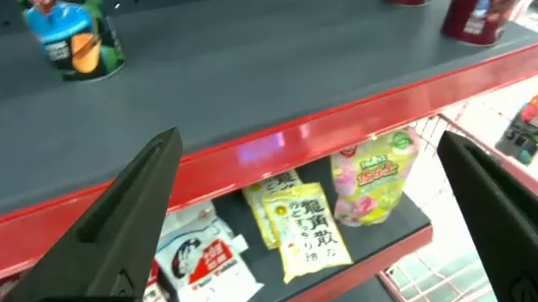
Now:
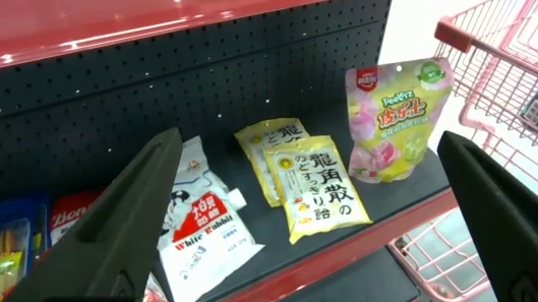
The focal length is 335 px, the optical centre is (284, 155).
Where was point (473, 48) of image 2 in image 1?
[437, 118]
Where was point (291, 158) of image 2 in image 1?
[285, 205]
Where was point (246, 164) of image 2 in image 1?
[248, 210]
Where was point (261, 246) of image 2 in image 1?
[261, 285]
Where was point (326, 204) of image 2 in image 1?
[315, 248]
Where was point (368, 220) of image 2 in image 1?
[350, 261]
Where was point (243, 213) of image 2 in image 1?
[246, 255]
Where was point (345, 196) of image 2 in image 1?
[330, 240]
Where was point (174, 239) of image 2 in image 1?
[189, 281]
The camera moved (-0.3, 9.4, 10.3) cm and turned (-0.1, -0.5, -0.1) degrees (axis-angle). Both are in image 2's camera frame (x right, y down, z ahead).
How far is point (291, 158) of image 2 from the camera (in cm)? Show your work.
Match in image 1: (285, 205)
Lens distortion: small
Without the rotation = (285, 205) rotated by (0.1, 0.5, 0.1) degrees = (288, 204)
Disparity in y = 204 - 158 = 46 px
Pixels from centre = 204 - 155 = 49 px
Depth = (focal length * move down - pixels from centre * move ahead) / disparity = (335 * 9.4 - 49 * 10.3) / 46 = (3149 - 504.7) / 46 = 2644.3 / 46 = 57.5 cm
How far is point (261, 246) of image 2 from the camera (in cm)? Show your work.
Match in image 1: (261, 285)
Lens distortion: small
Without the rotation = (261, 285) rotated by (0.1, 0.5, 0.1) degrees = (264, 284)
Disparity in y = 284 - 246 = 38 px
Pixels from centre = 284 - 155 = 129 px
Depth = (focal length * move down - pixels from centre * move ahead) / disparity = (335 * 9.4 - 129 * 10.3) / 38 = (3149 - 1328.7) / 38 = 1820.3 / 38 = 47.9 cm
